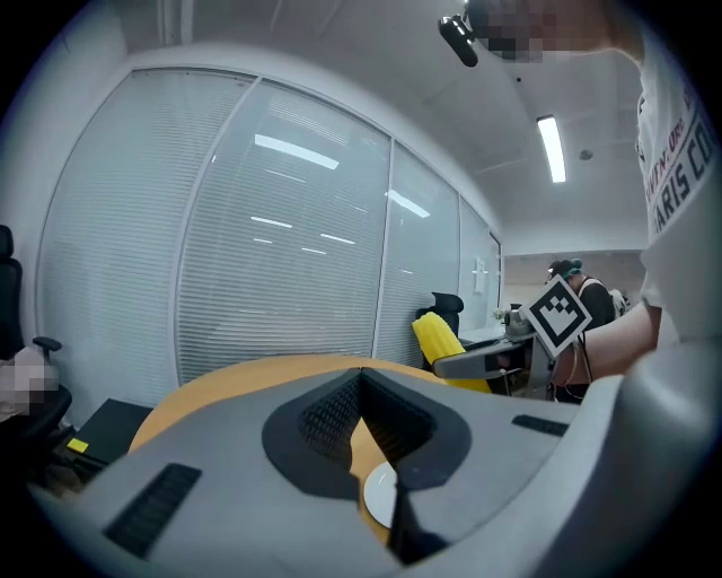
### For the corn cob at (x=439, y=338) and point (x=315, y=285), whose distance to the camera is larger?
point (x=315, y=285)

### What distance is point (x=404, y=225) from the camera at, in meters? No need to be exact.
1.19

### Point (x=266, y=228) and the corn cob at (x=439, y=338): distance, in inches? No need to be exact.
32

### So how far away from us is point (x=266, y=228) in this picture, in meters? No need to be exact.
0.71

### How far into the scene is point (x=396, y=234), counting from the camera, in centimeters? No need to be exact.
114

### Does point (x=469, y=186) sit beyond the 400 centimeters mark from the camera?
no

